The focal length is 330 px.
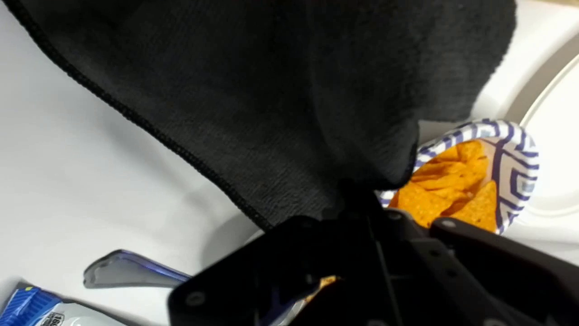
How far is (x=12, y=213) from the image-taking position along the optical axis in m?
0.212

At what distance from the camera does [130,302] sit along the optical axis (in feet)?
0.914

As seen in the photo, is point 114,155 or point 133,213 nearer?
point 114,155

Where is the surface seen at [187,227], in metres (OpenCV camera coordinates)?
(-0.080, 0.048, 0.255)

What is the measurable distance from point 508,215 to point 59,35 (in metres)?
0.346

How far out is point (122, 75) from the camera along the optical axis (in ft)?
0.566

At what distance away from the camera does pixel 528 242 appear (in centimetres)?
37.7

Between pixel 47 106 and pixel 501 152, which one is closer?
pixel 47 106

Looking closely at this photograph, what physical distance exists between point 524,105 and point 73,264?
0.368m

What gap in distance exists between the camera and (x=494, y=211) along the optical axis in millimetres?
292

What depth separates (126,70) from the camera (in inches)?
6.81

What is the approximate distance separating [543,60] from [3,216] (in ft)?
1.299

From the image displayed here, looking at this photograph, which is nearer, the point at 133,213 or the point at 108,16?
the point at 108,16

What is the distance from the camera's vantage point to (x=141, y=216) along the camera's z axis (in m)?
0.238

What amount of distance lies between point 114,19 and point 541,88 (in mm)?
299

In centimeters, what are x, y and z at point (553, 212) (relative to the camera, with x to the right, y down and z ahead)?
(28.0, 5.1, 35.6)

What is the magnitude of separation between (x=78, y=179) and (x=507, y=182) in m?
0.329

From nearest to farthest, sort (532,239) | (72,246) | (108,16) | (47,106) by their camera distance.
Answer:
1. (108,16)
2. (47,106)
3. (72,246)
4. (532,239)

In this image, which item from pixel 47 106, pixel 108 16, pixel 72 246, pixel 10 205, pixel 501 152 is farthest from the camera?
pixel 501 152

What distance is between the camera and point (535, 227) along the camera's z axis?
0.362 m

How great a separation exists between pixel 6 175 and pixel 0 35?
0.083m

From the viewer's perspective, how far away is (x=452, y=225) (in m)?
0.118

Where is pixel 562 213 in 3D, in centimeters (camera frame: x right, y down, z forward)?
(29.6, 5.3, 36.2)
